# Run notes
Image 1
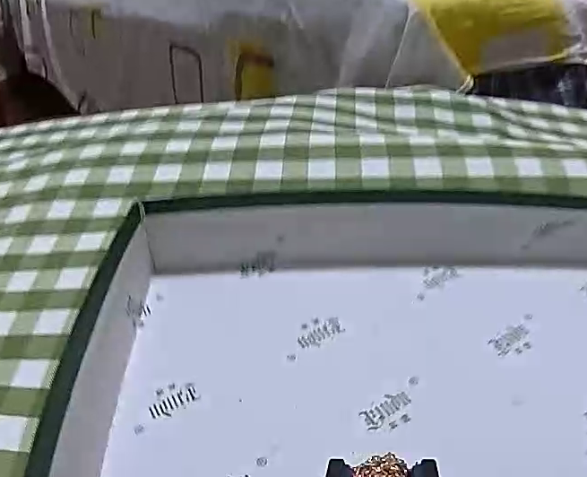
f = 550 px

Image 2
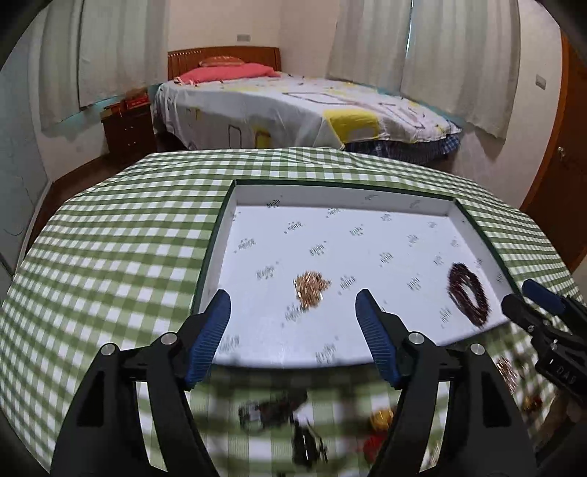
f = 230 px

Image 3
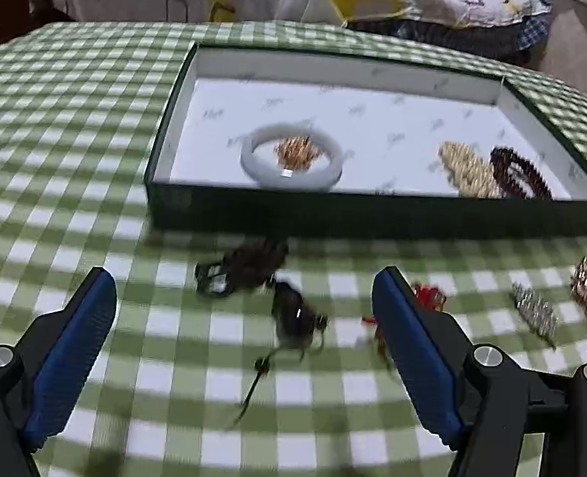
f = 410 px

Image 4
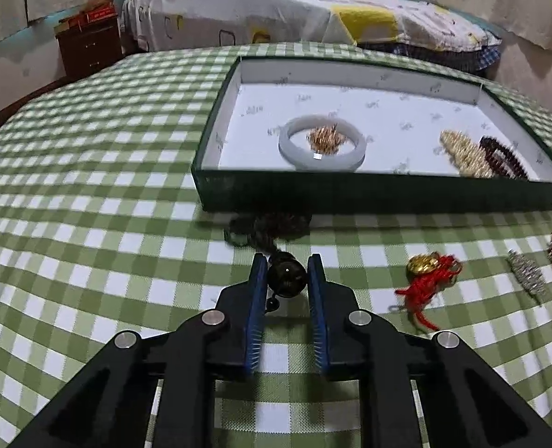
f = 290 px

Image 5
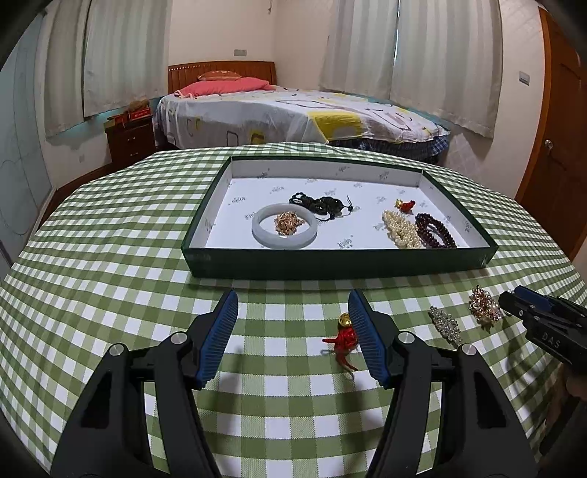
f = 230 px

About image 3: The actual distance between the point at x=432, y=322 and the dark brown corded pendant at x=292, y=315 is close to 10 cm.
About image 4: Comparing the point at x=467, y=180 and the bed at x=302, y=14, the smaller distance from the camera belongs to the point at x=467, y=180.
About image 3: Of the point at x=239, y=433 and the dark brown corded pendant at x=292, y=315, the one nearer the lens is the point at x=239, y=433.
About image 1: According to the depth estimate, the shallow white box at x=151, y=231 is 23 cm from the camera.
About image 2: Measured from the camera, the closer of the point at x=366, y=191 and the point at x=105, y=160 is the point at x=366, y=191.
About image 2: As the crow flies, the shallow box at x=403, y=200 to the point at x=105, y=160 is 248 cm.
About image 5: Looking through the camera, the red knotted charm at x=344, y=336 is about 14 cm away.
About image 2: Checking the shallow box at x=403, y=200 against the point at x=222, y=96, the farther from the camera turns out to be the point at x=222, y=96.
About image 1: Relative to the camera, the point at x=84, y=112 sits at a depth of 129 cm.
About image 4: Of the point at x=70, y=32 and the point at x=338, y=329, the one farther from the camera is the point at x=70, y=32.
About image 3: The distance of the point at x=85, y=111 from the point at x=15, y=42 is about 33 cm.
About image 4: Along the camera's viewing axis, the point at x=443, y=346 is 6 cm out.
